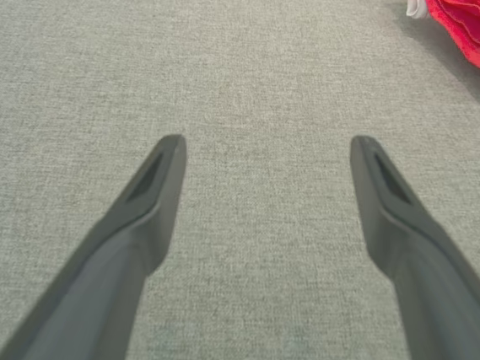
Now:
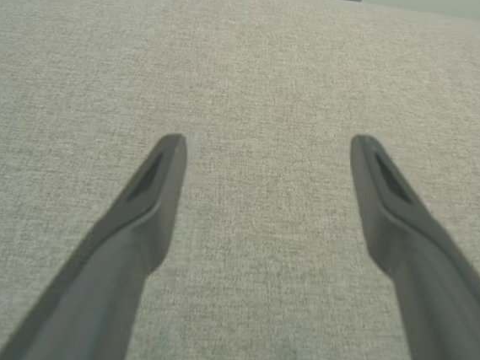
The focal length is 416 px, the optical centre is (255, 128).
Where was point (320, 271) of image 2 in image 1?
[263, 151]
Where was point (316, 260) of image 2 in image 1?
[260, 143]
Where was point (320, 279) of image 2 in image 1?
[263, 157]
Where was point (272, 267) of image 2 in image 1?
[221, 149]
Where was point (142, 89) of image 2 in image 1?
[108, 19]
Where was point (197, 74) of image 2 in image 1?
[160, 6]
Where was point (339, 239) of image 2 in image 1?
[282, 127]
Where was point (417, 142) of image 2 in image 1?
[362, 54]
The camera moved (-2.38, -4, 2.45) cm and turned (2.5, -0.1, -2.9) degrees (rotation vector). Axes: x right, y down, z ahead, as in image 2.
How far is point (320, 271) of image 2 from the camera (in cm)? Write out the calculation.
In image 1: (263, 151)
Lens distortion: small
Without the rotation = (263, 151) rotated by (-2.5, 0.1, 2.9) degrees = (262, 170)
Shift in y = 170 - 271 = -101 px
Pixels from centre = 170 - 128 = 42 px
Depth = (focal length * move down - pixels from centre * move ahead) / shift = (416 * (-4) - 42 * 2.45) / (-101) = (-1664 - 102.9) / (-101) = -1766.9 / (-101) = 17.5 cm
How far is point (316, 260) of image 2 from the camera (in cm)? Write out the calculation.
In image 1: (260, 143)
Lens distortion: small
Without the rotation = (260, 143) rotated by (-2.5, 0.1, 2.9) degrees = (260, 161)
Shift in y = 161 - 260 = -99 px
Pixels from centre = 161 - 128 = 33 px
Depth = (focal length * move down - pixels from centre * move ahead) / shift = (416 * (-4) - 33 * 2.45) / (-99) = (-1664 - 80.85) / (-99) = -1744.85 / (-99) = 17.6 cm
